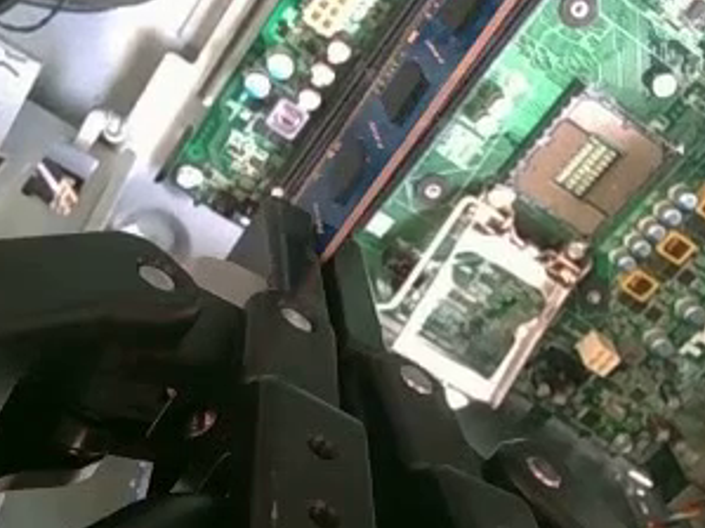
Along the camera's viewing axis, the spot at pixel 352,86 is 30.5 cm out.
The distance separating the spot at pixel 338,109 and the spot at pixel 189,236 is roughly 7.9 cm.
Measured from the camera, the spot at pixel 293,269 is 13.8 cm away.
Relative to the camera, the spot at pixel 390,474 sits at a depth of 10.5 cm.
